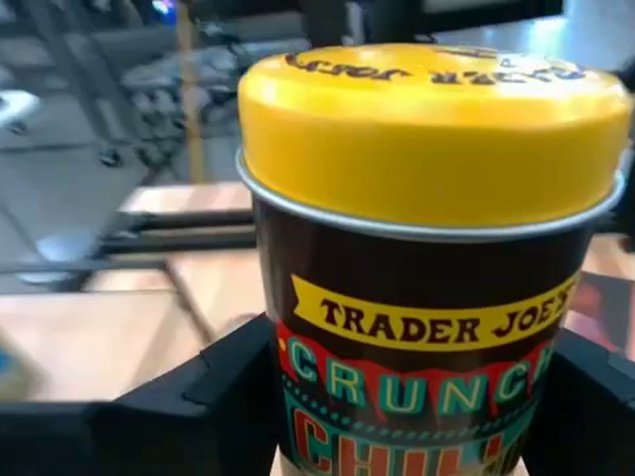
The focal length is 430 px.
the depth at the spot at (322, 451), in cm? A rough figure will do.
7 centimeters

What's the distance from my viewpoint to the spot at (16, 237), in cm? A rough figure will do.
226 centimeters

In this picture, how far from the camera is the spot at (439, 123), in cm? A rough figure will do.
4 centimeters

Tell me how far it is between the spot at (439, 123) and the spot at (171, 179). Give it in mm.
2578 millimeters

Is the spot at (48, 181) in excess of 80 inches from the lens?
yes

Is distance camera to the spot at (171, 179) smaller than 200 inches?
yes

